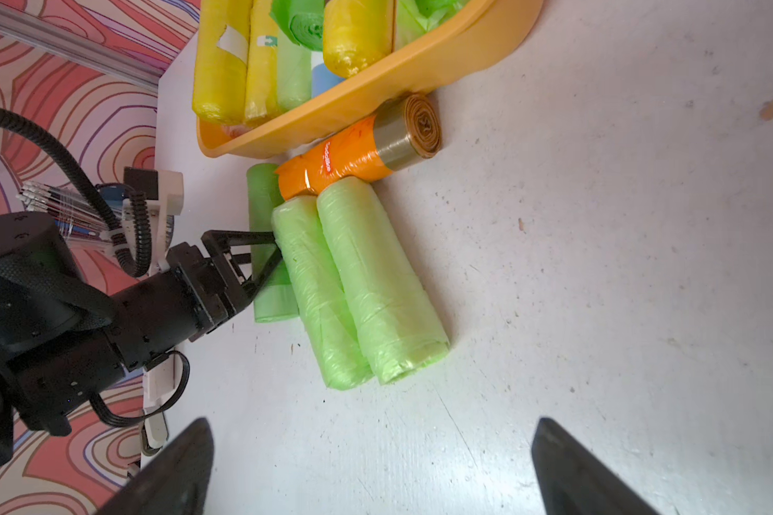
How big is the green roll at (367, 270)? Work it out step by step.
Actual span ≈ 13.8 cm
Edges: (326, 188), (417, 369)
Span in pixels = √((417 - 326)² + (369 - 188)²) = 203 px
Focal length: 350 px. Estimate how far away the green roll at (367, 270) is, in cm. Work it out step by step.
Depth = focal length × actual span / span in pixels = 350 × 13.8 / 203 = 23.8 cm
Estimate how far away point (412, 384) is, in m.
0.260
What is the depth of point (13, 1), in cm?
58.7
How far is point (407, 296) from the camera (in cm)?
23.3
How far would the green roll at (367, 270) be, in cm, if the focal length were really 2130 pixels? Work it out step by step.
Depth = focal length × actual span / span in pixels = 2130 × 13.8 / 203 = 144.8 cm
